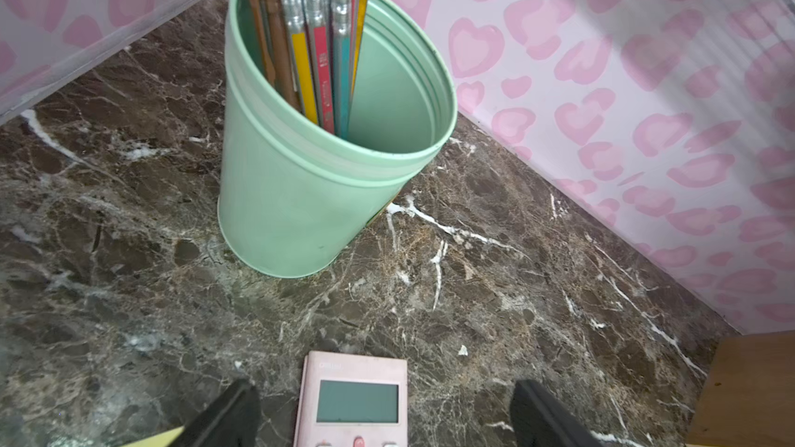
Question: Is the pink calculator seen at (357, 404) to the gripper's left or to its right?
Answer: Left.

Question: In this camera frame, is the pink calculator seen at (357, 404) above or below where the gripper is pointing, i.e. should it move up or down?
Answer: It has to go down to point at the pink calculator seen at (357, 404).

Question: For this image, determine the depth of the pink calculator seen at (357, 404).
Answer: About 213 mm.

